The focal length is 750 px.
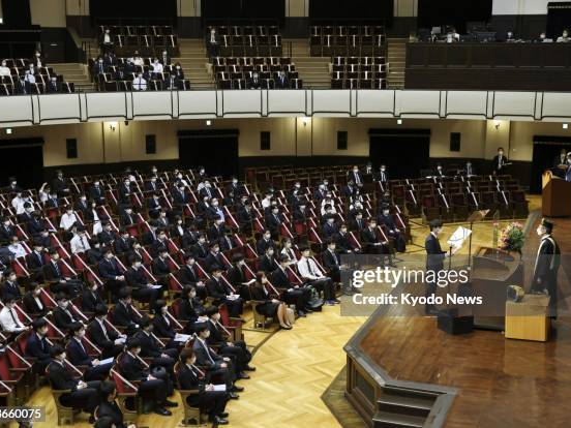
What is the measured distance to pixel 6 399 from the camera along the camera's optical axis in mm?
8398

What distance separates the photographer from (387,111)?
20711 mm

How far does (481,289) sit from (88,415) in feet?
16.2

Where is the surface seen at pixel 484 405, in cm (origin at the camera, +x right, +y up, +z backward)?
(203, -196, -764)

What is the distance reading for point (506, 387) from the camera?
7.98 meters

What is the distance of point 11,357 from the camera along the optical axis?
8.74 m

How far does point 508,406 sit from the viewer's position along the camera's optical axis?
24.9 feet

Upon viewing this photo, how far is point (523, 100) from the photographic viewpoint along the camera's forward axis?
19.5 meters

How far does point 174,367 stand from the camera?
28.8 ft

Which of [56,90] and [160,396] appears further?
[56,90]

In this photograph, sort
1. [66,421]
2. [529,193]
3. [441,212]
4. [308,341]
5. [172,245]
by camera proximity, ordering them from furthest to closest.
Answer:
[529,193] → [441,212] → [172,245] → [308,341] → [66,421]

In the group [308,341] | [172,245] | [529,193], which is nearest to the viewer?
[308,341]

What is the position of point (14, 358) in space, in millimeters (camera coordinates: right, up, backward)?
(-3173, -1692, -8765)

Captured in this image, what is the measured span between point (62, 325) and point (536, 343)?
601 centimetres

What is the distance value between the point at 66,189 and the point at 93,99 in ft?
10.5

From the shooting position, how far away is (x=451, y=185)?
1884 cm

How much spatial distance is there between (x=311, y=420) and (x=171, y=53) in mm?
16089

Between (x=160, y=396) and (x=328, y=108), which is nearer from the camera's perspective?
(x=160, y=396)

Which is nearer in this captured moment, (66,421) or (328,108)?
(66,421)

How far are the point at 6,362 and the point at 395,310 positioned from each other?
510 centimetres

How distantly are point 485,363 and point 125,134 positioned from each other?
15.8 meters

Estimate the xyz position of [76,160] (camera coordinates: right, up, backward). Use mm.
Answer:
(-6042, 1537, -21561)

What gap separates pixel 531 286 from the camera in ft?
30.2
